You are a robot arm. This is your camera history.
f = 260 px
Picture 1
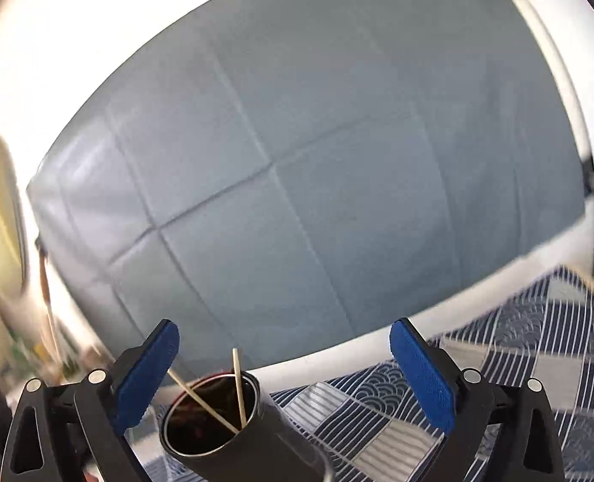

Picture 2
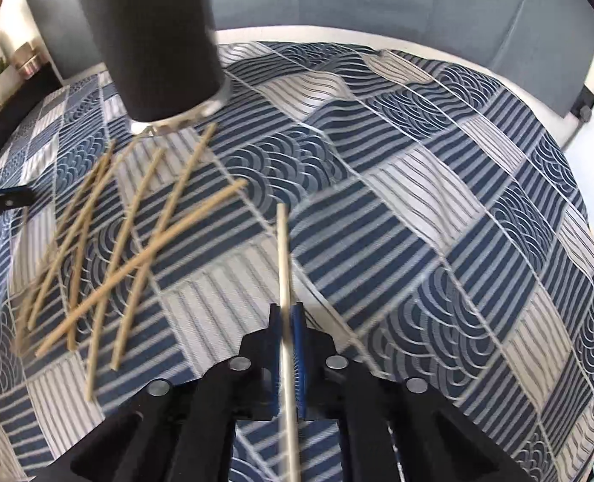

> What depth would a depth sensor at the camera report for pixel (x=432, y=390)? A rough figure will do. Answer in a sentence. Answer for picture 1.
Pixel (x=432, y=390) is at a depth of 7 centimeters.
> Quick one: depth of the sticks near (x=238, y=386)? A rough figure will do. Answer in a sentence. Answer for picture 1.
Measured from the camera, the sticks near (x=238, y=386) is 21 centimeters away.
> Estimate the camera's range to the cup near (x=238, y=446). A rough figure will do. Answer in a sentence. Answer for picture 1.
From the lens, the cup near (x=238, y=446) is about 14 centimeters away.
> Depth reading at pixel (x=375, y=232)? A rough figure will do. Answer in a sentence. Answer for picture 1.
Relative to the camera, pixel (x=375, y=232) sits at a depth of 36 centimeters.
